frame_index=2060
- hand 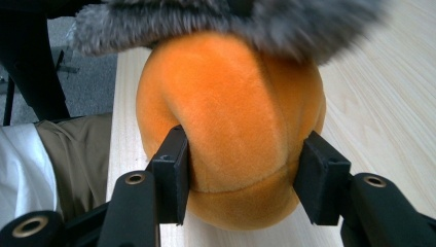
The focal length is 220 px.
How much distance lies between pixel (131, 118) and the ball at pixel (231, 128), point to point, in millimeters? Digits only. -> 166
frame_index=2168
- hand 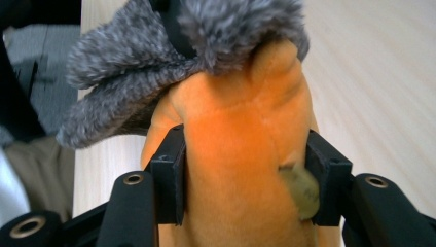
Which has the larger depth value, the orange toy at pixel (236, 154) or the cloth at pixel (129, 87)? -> cloth
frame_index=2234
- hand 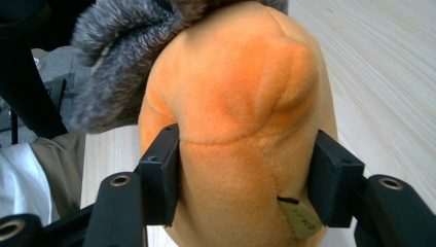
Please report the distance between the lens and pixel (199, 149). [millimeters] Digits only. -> 74
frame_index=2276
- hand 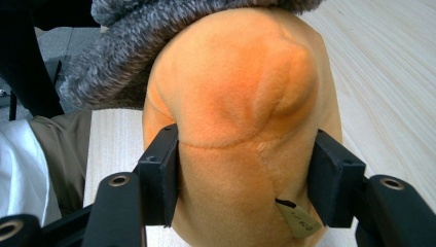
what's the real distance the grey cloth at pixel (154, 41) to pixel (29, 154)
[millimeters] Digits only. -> 267
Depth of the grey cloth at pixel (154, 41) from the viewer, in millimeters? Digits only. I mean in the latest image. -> 104
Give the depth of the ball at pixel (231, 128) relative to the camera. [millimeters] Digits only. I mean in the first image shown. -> 76
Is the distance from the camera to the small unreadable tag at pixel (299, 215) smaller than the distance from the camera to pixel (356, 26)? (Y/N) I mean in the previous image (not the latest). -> Y
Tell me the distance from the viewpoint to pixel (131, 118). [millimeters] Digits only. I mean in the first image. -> 217
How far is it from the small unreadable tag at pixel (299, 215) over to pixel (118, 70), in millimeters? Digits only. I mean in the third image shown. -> 115
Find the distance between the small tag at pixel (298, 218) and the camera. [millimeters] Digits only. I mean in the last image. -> 74
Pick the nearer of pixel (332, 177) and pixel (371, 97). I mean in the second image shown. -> pixel (332, 177)
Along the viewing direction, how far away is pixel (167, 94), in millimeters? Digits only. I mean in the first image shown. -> 82
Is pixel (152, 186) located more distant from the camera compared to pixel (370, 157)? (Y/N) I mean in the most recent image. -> N
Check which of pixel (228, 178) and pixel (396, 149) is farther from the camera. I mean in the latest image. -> pixel (396, 149)
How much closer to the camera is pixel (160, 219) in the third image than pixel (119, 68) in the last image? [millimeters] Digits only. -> 35
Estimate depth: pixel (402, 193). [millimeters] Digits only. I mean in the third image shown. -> 62
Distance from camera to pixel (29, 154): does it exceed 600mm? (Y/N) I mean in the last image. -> N
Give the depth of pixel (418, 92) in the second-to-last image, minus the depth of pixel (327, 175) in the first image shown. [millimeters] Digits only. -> 153
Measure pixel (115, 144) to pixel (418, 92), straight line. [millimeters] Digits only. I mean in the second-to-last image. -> 304
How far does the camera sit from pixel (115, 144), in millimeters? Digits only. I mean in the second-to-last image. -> 213
